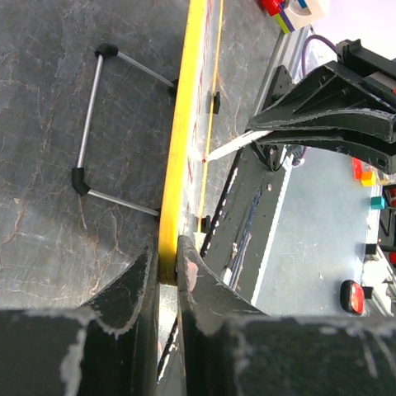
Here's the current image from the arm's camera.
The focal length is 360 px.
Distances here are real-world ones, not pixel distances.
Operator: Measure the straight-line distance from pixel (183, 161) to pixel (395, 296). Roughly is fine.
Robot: 104 centimeters
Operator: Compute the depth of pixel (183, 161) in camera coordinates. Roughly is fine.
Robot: 13 centimeters
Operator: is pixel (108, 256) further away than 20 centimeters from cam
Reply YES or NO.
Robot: YES
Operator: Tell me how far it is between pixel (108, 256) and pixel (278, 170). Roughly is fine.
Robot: 36 centimeters
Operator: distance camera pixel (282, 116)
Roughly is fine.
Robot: 31 centimeters
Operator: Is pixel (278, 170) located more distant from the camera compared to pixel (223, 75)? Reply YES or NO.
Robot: YES
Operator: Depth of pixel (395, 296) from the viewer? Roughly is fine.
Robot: 98 centimeters
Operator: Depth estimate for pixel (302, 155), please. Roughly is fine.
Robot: 67 centimeters
